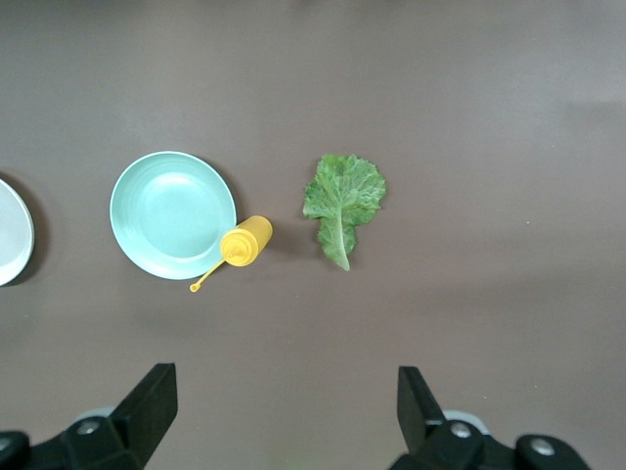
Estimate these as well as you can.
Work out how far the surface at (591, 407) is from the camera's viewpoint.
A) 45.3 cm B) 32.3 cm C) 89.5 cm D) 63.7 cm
D
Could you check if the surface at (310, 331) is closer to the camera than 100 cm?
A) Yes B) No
A
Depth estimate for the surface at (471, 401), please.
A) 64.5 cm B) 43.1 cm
A
